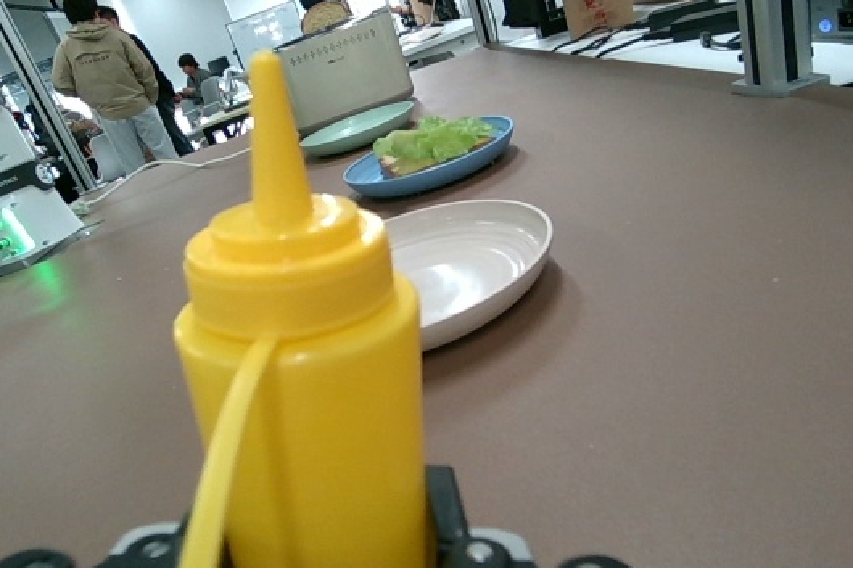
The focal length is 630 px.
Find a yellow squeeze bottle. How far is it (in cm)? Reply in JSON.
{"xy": [290, 274], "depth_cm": 9.6}
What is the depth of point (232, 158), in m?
1.341
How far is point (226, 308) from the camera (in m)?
0.099
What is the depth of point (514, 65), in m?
1.218
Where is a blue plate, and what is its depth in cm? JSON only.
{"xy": [477, 158], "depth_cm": 61.8}
